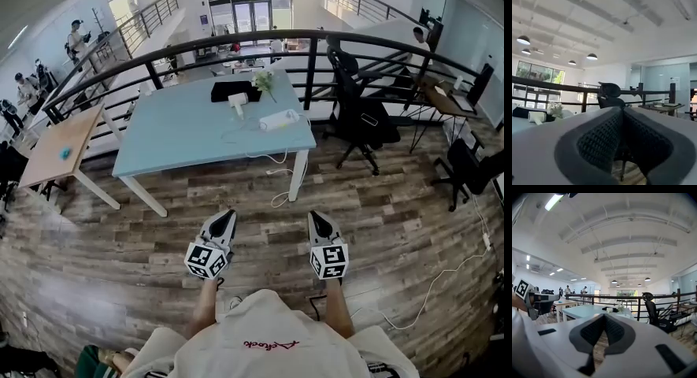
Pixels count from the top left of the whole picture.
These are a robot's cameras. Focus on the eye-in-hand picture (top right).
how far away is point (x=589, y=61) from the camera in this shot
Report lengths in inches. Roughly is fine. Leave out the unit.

294

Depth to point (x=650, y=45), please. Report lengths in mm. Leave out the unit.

4119

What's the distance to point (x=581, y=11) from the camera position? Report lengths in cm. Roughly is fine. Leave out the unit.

379

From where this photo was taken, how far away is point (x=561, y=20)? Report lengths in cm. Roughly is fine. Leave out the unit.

431

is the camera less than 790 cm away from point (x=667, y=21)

yes

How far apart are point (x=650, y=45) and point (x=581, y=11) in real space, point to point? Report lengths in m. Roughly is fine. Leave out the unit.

3.23

